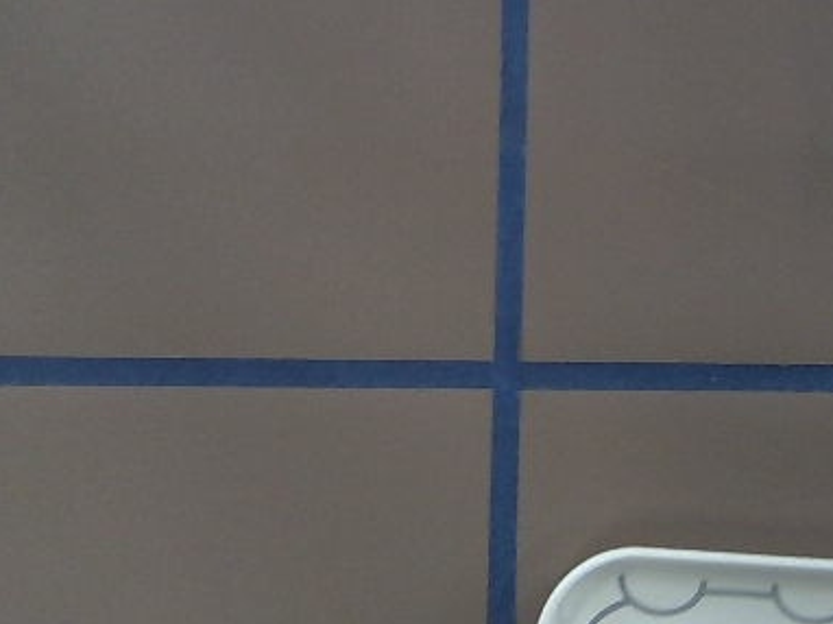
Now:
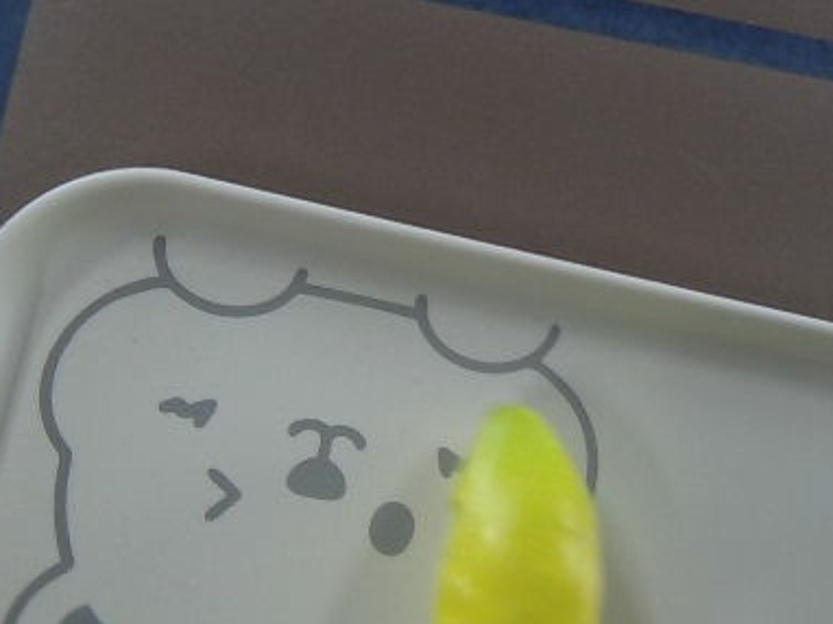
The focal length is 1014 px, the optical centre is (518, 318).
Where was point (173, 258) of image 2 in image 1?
[630, 586]
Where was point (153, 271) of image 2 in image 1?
[620, 596]
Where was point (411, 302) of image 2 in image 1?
[769, 589]
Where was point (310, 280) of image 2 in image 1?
[709, 586]
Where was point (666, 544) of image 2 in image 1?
out of view
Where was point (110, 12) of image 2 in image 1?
[564, 438]
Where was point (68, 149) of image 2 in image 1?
[556, 528]
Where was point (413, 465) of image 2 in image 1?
out of view
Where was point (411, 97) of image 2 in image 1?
[748, 458]
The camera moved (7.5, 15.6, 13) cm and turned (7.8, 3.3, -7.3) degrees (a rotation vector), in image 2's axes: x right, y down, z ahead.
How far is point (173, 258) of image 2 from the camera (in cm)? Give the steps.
Match in image 1: (630, 586)
Lens distortion: small
With the camera's turn undone = (630, 586) rotated by (-7.8, -3.3, 7.3) degrees = (530, 748)
Disparity in y = 748 - 258 = 490 px
Pixels from centre = 748 - 318 = 430 px
Depth = (focal length * move down - pixels from centre * move ahead) / disparity = (1014 * 15.6 - 430 * 13) / 490 = (15818.4 - 5590) / 490 = 10228.4 / 490 = 20.9 cm
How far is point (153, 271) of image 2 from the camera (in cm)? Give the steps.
Match in image 1: (620, 596)
Lens distortion: small
With the camera's turn undone = (620, 596) rotated by (-7.8, -3.3, 7.3) degrees = (518, 757)
Disparity in y = 757 - 271 = 486 px
Pixels from centre = 757 - 318 = 439 px
Depth = (focal length * move down - pixels from centre * move ahead) / disparity = (1014 * 15.6 - 439 * 13) / 486 = (15818.4 - 5707) / 486 = 10111.4 / 486 = 20.8 cm
